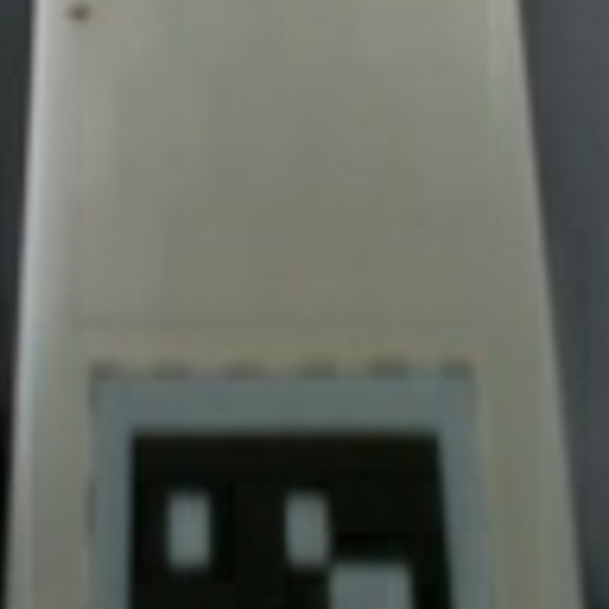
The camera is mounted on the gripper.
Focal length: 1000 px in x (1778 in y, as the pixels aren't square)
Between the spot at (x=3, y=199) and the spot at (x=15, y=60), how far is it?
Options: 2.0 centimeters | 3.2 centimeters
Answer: 3.2 centimeters
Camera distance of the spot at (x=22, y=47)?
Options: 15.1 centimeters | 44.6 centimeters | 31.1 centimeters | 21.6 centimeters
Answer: 21.6 centimeters
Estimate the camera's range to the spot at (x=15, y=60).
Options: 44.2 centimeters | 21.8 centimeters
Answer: 21.8 centimeters
